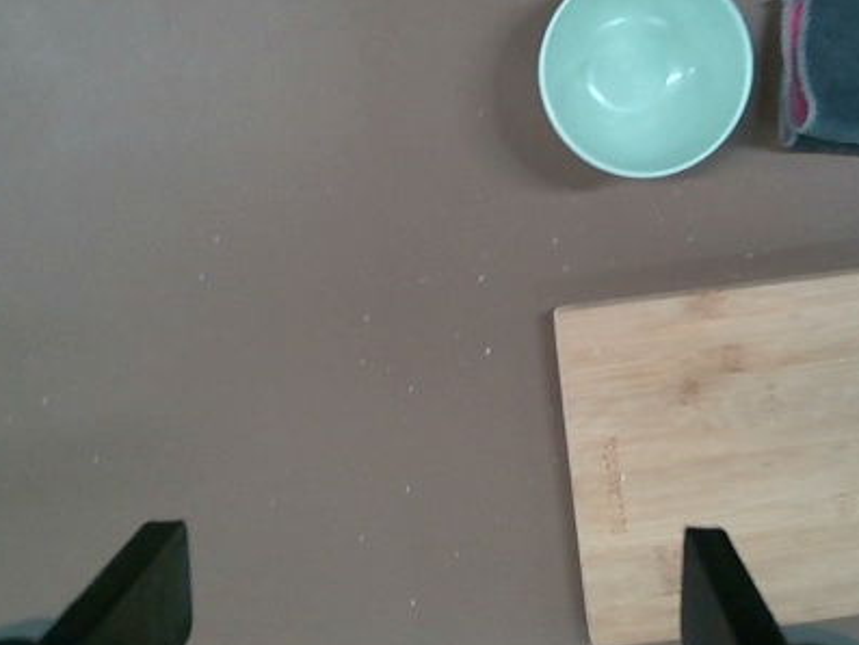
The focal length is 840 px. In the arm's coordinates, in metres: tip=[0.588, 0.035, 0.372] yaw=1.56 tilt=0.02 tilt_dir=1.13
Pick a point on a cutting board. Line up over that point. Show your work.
Cutting board: at (775, 433)
Where the gripper would land: (464, 263)
Gap right in the image ~ 0.200 m
Gap up in the image ~ -0.114 m
Image right, in the arm's axes = (cos(yaw), sin(yaw)) = (cos(1.56), sin(1.56)) = (0.011, 1.000)
Image up, in the arm's axes = (-sin(yaw), cos(yaw)) = (-1.000, 0.011)
Move = gap right * image right + gap up * image up = 0.200 * (0.011, 1.000) + (-0.114) * (-1.000, 0.011) = (0.116, 0.199) m
Target = tip + move = (0.588, 0.035) + (0.116, 0.199) = (0.704, 0.234) m
Distance to move = sqrt(0.116**2 + 0.199**2) = 0.230 m
Lined up already (within 0.02 m)? 0.230 >= 0.02, so no
